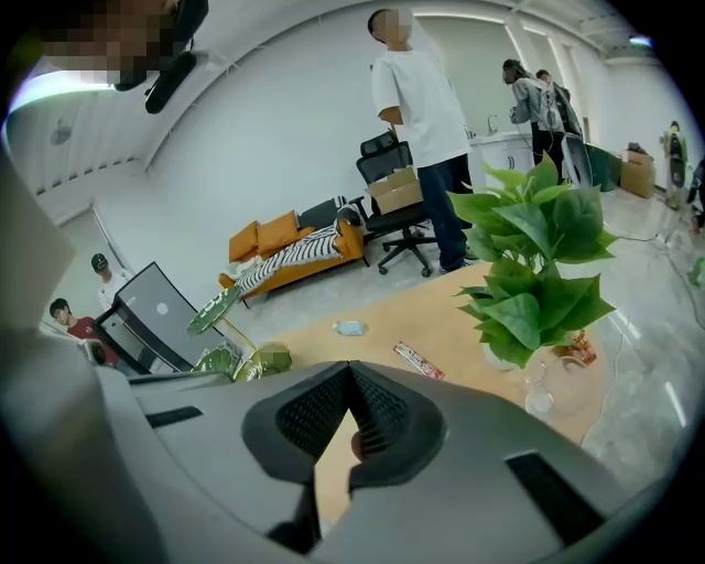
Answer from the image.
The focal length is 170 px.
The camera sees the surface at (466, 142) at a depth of 0.59m.
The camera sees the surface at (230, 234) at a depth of 2.03m.
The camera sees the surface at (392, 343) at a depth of 0.38m.
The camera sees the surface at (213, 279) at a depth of 2.46m.
